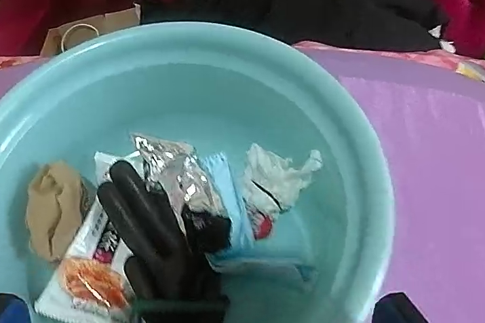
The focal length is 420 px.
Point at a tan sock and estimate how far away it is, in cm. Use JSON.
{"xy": [55, 193], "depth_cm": 26.2}
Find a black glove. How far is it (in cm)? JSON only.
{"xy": [179, 304], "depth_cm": 23.1}
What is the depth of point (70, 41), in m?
0.88
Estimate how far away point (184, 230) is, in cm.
23.7
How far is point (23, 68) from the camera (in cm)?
42.8
